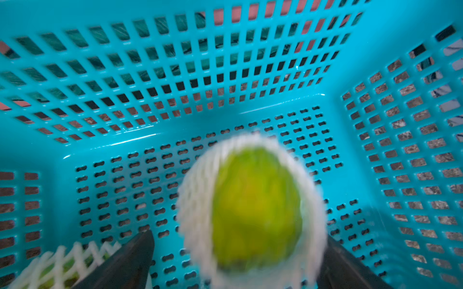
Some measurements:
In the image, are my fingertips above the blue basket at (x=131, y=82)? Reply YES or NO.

NO.

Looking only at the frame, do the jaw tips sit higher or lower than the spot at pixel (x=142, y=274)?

Higher.

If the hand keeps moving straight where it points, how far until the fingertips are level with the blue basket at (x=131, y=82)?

58 millimetres.

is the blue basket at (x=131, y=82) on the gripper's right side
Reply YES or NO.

NO.

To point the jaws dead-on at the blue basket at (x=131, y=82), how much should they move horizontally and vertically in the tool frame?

Left by 70 millimetres and up by 76 millimetres.

